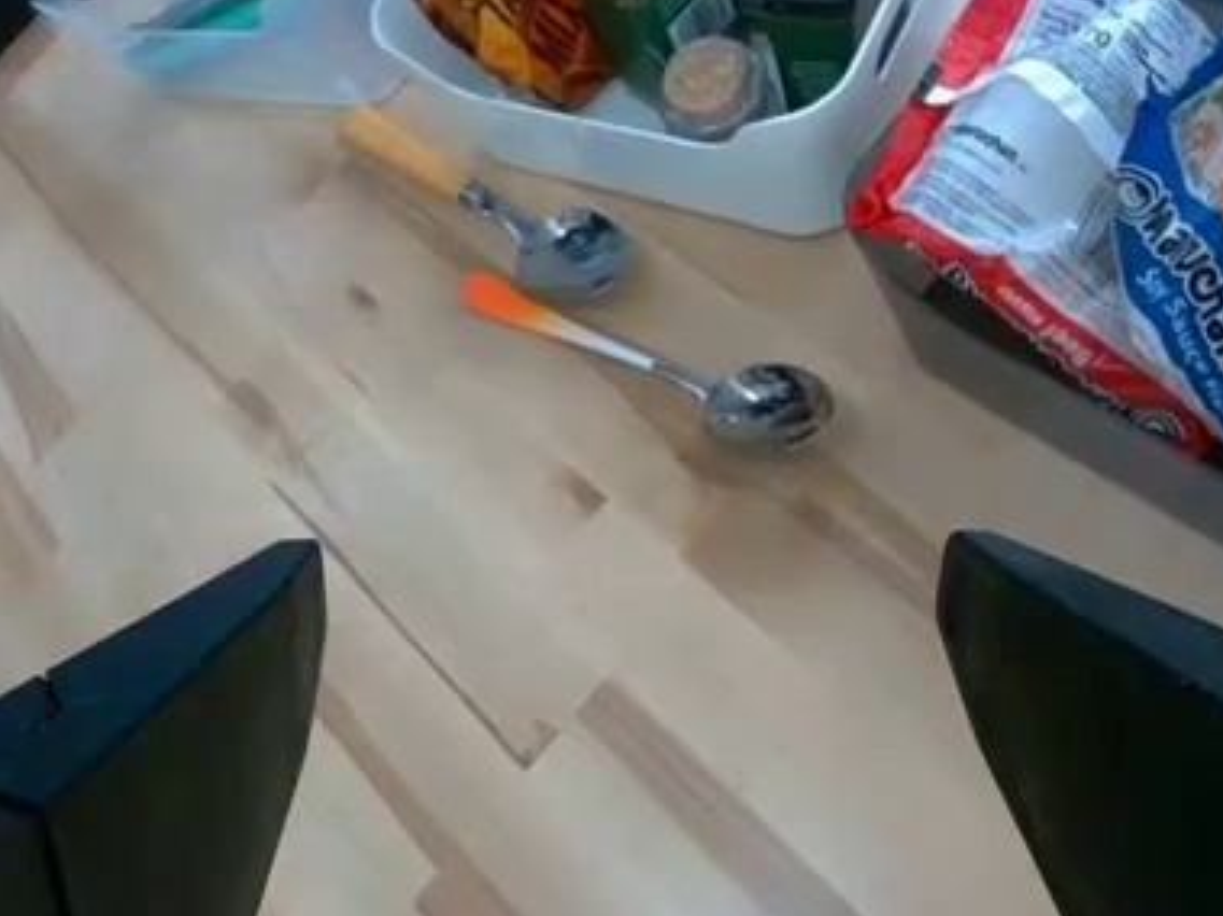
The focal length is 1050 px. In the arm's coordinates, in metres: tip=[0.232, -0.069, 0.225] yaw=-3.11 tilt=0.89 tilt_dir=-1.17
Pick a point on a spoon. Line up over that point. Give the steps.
Spoon: pixel (766, 401)
Spot straight below the gripper: (933, 803)
Offset right in the picture ≈ -0.031 m
Offset up in the picture ≈ 0.124 m
Picture right, in the arm's axes = (cos(yaw), sin(yaw)) = (cos(-3.11), sin(-3.11)) = (-1.000, -0.032)
Picture up, in the arm's axes = (-sin(yaw), cos(yaw)) = (0.032, -1.000)
Move = offset right × picture right + offset up × picture up = -0.031 × (-1.000, -0.032) + 0.124 × (0.032, -1.000) = (0.035, -0.123) m
New position = tip + move = (0.232, -0.069) + (0.035, -0.123) = (0.267, -0.192) m
Distance to move = √(0.035² + (-0.123)²) = 0.128 m
Already lined up (within 0.02 m)? 0.128 ≥ 0.02, so no
